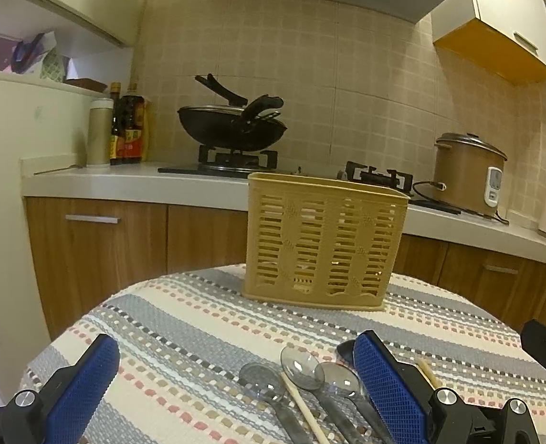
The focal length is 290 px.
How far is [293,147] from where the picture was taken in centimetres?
108.5

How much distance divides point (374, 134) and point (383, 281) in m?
0.88

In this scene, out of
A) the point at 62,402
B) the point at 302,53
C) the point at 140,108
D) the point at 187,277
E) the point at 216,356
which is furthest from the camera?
the point at 302,53

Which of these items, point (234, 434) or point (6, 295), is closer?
point (234, 434)

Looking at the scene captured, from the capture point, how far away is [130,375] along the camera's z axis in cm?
19.7

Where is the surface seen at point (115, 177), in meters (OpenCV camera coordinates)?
(-0.304, -0.094, 0.514)

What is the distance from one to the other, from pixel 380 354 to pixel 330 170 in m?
1.06

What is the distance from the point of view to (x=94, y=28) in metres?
0.71

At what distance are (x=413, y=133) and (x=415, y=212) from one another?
27.61 inches

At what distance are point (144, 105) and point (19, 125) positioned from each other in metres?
0.53

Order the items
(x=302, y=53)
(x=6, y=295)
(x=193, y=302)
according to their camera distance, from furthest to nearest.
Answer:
(x=302, y=53) > (x=6, y=295) > (x=193, y=302)

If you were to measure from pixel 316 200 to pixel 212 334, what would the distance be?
0.17 meters

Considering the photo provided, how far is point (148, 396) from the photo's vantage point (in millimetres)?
180

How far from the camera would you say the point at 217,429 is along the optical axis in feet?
0.53

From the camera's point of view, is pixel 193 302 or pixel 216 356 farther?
pixel 193 302

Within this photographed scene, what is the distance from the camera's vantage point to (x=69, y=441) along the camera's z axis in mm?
50

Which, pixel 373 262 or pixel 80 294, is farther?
pixel 80 294

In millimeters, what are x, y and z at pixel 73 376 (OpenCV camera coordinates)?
(-59, 45, 64)

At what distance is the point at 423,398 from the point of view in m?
0.07

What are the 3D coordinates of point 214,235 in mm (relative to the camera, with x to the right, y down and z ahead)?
(-112, 26, 555)

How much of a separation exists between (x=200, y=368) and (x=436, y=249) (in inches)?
21.53

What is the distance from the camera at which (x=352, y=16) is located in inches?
37.75

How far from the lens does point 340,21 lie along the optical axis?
3.169 ft
